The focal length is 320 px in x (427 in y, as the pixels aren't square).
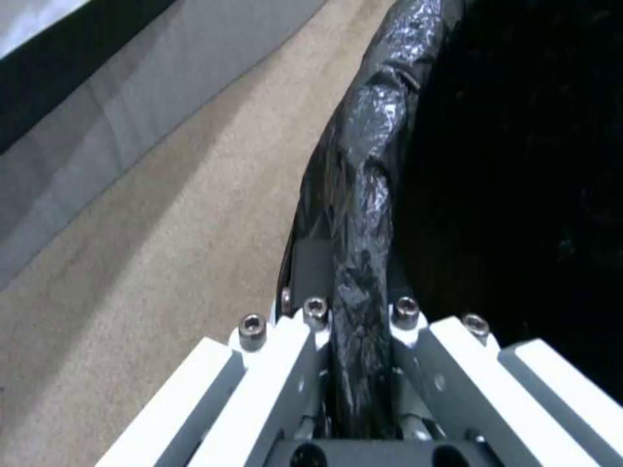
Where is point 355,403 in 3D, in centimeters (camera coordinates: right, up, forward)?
(1.1, -3.3, 8.1)

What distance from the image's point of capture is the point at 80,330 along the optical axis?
0.435 m

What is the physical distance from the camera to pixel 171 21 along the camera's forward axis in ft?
1.635

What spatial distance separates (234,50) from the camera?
646 mm

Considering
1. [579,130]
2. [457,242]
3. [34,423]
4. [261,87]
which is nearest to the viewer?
[579,130]

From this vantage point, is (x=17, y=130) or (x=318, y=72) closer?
(x=17, y=130)

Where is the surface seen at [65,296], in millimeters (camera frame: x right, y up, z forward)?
(-359, -71, 453)

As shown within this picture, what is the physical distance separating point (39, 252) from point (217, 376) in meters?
0.568

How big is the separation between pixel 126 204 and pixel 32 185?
4.92 inches

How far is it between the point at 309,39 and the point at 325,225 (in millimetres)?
768

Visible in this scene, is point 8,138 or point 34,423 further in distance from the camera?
point 34,423

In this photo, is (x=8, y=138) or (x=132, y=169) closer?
(x=8, y=138)

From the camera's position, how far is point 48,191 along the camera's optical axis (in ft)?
1.475

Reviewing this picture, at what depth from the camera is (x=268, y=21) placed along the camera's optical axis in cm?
69.1

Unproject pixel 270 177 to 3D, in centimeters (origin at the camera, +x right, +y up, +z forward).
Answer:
(-7.8, 7.5, 58.9)

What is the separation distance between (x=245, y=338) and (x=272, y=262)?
431 millimetres

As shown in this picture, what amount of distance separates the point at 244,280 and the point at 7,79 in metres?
0.315

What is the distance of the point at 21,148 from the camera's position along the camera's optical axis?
15.61 inches

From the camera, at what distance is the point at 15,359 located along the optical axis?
411mm

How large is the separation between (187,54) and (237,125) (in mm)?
129

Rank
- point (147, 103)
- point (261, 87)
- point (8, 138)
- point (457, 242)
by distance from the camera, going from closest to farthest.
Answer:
point (457, 242) < point (8, 138) < point (147, 103) < point (261, 87)

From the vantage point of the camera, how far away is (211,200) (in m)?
0.551

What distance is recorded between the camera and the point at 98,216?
51.6 centimetres
